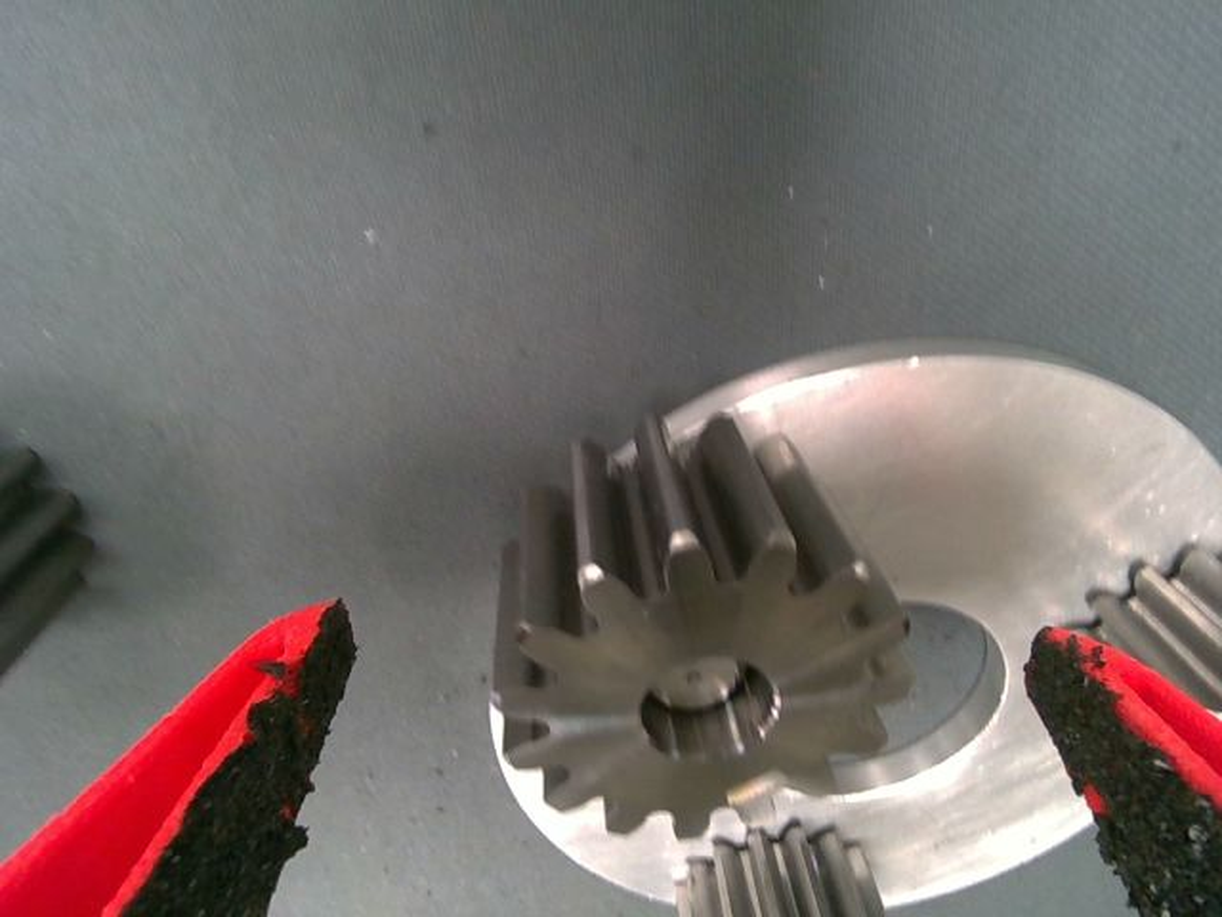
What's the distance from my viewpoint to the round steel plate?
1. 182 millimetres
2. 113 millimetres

2. 113 millimetres

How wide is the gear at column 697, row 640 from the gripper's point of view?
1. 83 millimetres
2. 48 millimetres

2. 48 millimetres

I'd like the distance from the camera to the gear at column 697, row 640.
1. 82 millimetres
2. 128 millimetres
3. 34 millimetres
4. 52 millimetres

1. 82 millimetres

